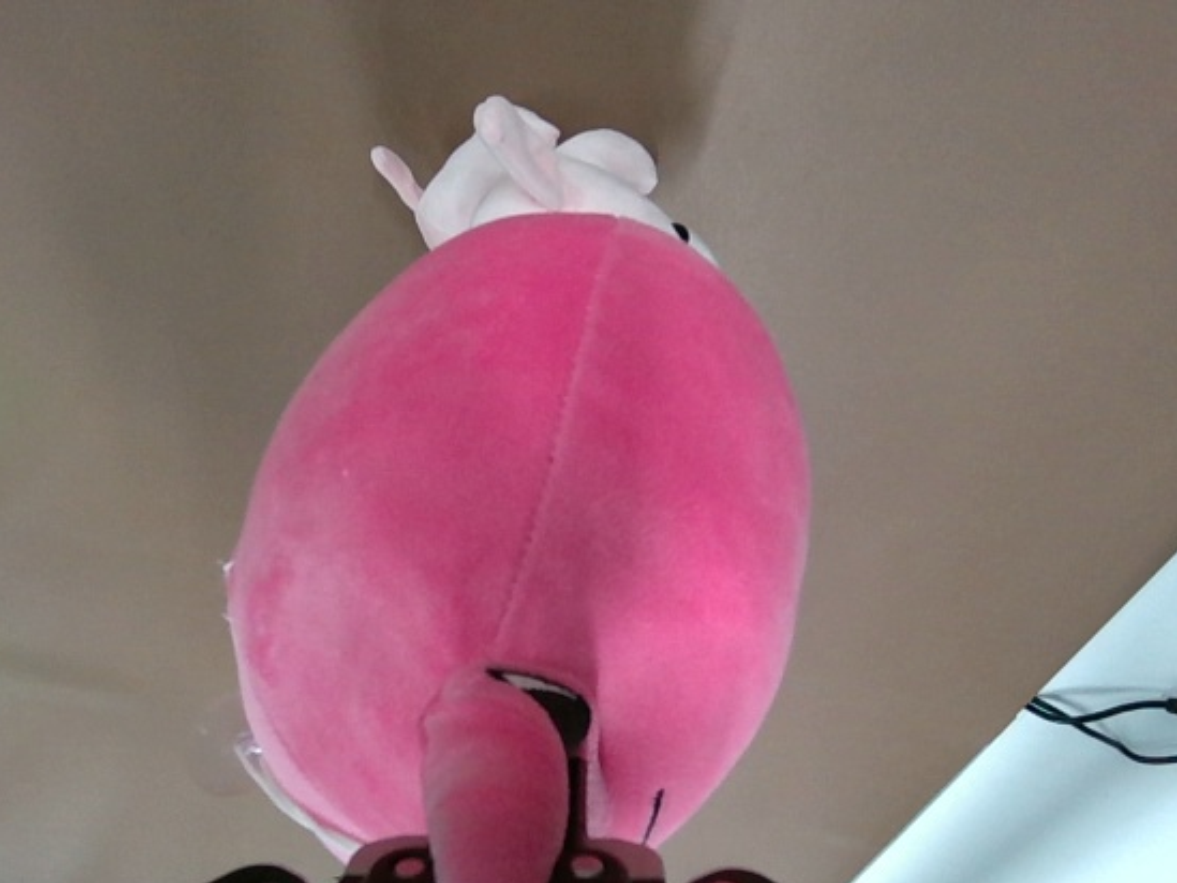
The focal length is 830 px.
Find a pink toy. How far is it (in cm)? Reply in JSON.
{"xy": [532, 472], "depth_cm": 17.8}
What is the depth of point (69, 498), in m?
0.624
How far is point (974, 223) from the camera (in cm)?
44.3
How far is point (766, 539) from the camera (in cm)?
19.2
